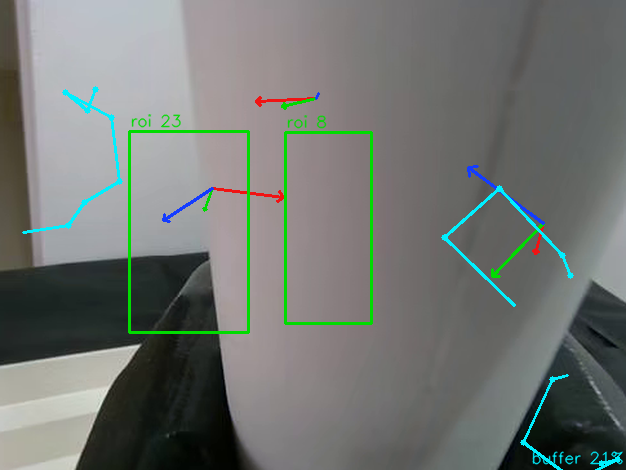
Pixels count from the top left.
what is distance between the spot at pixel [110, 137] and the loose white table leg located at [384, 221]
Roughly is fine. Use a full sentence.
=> The real-world distance between the spot at pixel [110, 137] and the loose white table leg located at [384, 221] is approximately 435 mm.
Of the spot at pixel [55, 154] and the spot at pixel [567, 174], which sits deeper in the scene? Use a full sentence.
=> Of the spot at pixel [55, 154] and the spot at pixel [567, 174], the one farther from the camera is the spot at pixel [55, 154].
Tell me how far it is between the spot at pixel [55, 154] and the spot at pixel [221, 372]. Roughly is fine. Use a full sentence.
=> The Euclidean distance from the spot at pixel [55, 154] to the spot at pixel [221, 372] measures 427 mm.
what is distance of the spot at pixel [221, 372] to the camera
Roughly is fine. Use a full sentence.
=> The spot at pixel [221, 372] sits 63 mm from the camera.
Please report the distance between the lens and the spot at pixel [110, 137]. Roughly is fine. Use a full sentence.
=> Looking through the camera, the spot at pixel [110, 137] is about 440 mm away.
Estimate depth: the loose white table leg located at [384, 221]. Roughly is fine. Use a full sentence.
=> Relative to the camera, the loose white table leg located at [384, 221] sits at a depth of 52 mm.
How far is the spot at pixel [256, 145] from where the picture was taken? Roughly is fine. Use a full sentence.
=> The distance between the lens and the spot at pixel [256, 145] is 53 mm.
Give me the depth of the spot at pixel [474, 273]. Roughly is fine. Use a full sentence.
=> In camera coordinates, the spot at pixel [474, 273] has a depth of 54 mm.
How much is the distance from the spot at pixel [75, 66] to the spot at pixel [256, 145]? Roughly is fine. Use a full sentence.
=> From the spot at pixel [75, 66] to the spot at pixel [256, 145] it is 415 mm.
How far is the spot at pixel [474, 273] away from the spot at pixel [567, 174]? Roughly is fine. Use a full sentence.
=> A string stretched from the spot at pixel [474, 273] to the spot at pixel [567, 174] would measure 13 mm.
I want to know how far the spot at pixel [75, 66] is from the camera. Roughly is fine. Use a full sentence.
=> In this image, the depth of the spot at pixel [75, 66] is roughly 406 mm.
